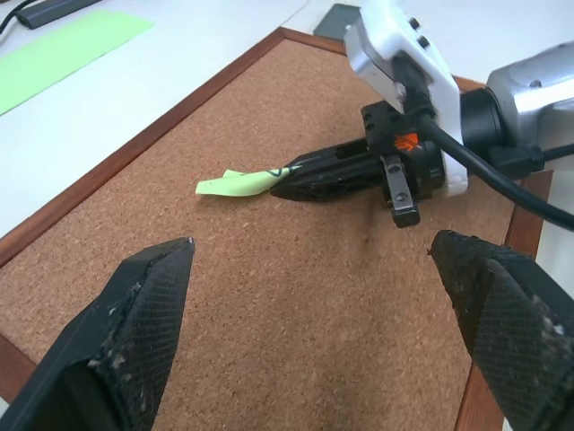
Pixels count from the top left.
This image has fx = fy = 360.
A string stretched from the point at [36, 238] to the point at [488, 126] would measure 27.5 cm.
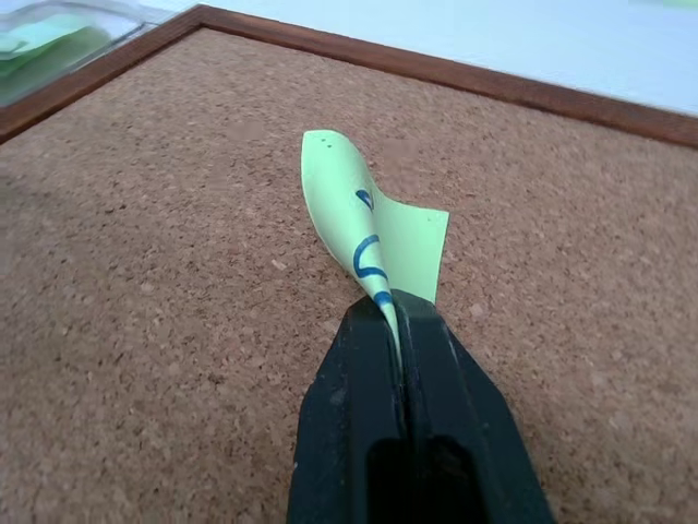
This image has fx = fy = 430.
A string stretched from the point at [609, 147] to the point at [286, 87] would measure 12.3 cm.
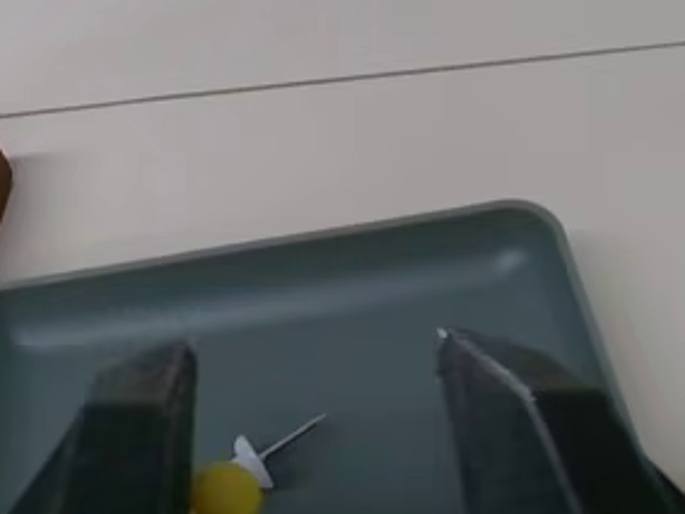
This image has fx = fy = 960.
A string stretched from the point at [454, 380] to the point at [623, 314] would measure 7.1 cm.
